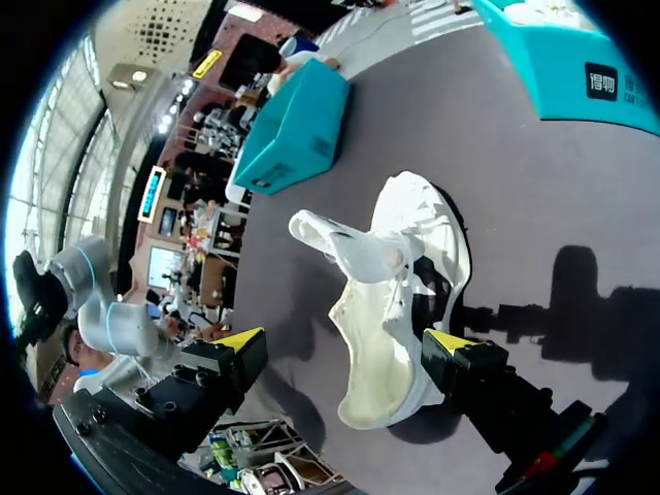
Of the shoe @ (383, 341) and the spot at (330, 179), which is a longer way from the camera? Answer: The spot at (330, 179) sits farther back.
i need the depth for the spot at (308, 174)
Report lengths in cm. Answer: 49.2cm or so.
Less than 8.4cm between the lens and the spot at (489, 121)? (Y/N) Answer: N.
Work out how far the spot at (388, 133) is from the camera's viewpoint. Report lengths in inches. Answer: Approximately 13.5in.
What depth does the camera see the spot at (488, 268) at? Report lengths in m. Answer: Roughly 0.199m from the viewpoint.
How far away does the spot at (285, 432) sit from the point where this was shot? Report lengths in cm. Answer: Roughly 156.1cm.
